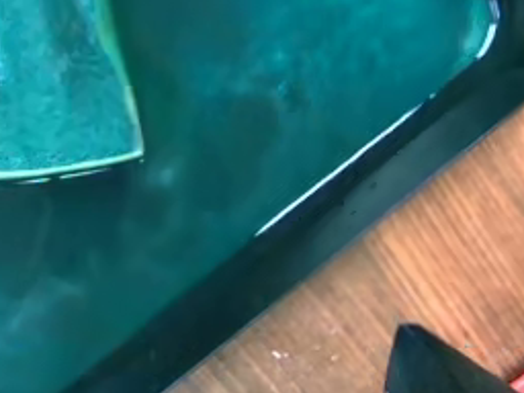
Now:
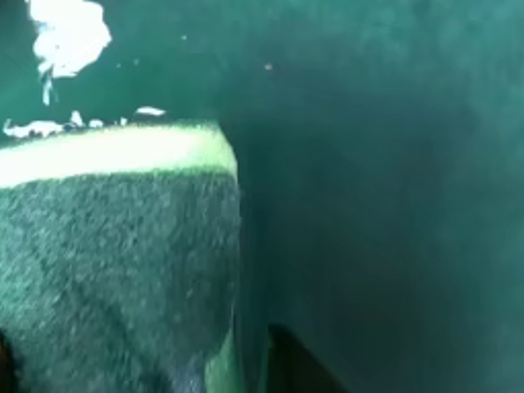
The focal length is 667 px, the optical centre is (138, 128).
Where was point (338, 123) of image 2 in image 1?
out of view
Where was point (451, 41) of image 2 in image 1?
out of view
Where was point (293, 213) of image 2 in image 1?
out of view
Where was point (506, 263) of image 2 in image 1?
out of view
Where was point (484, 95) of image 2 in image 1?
out of view
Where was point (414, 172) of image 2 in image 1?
out of view
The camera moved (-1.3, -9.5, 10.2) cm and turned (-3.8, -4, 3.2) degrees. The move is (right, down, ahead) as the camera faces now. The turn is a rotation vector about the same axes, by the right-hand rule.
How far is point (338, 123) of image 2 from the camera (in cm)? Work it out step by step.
Same point in image 1: out of view, so can't triangulate
Estimated depth: about 11.5 cm
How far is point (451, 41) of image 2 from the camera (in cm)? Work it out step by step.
Same point in image 1: out of view, so can't triangulate
Estimated depth: about 11.3 cm
